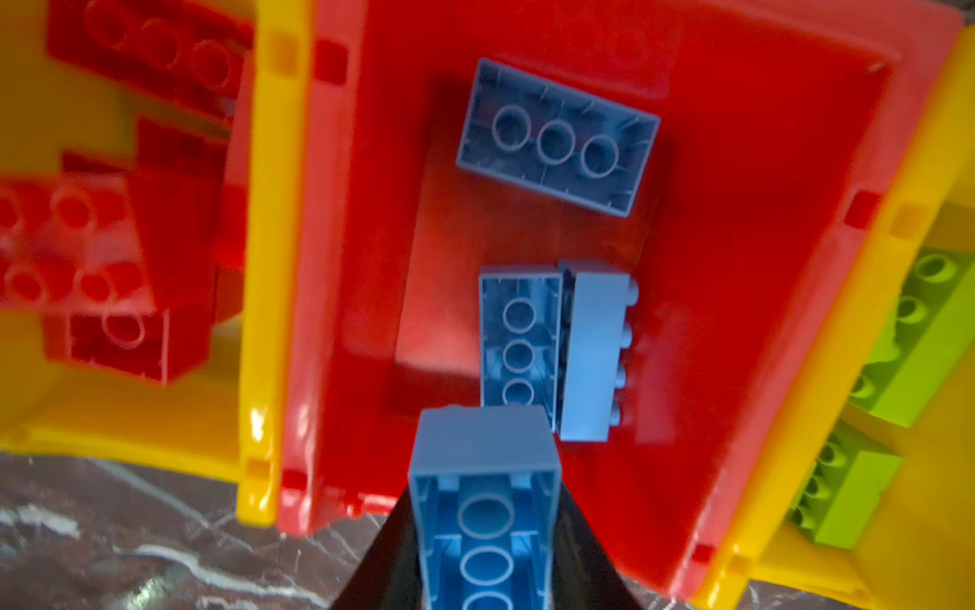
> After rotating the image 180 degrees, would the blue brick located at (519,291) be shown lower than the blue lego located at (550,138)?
no
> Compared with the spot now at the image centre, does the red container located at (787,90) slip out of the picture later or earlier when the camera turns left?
earlier
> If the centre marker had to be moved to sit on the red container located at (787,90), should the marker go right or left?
right
